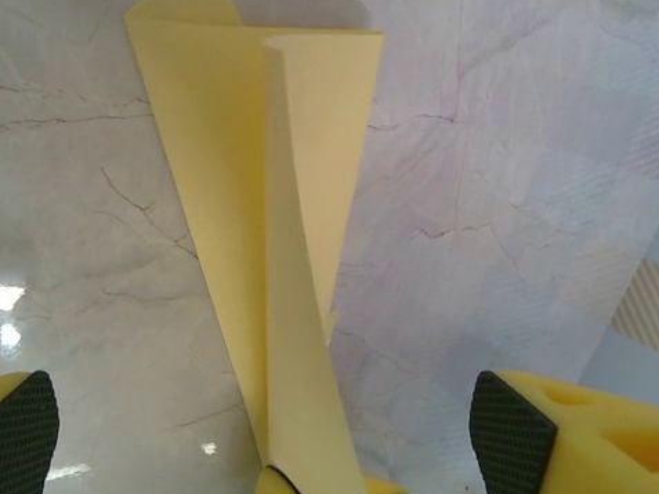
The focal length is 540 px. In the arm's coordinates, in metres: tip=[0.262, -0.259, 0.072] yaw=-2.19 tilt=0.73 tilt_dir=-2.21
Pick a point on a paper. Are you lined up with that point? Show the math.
Paper: pixel (202, 61)
Going straight down, the gripper lands at: (108, 268)
Gap right in the picture ≈ 0.028 m
Gap up in the picture ≈ 0.046 m
Picture right, in the arm's axes = (cos(yaw), sin(yaw)) = (cos(-2.19), sin(-2.19)) = (-0.580, -0.814)
Picture up, in the arm's axes = (-sin(yaw), cos(yaw)) = (0.814, -0.580)
Move = gap right × picture right + gap up × picture up = 0.028 × (-0.580, -0.814) + 0.046 × (0.814, -0.580) = (0.021, -0.049) m
Target = tip + move = (0.262, -0.259) + (0.021, -0.049) = (0.283, -0.308) m
Distance to move = √(0.021² + (-0.049)²) = 0.053 m
Lined up (within 0.02 m)? 0.053 ≥ 0.02, so no
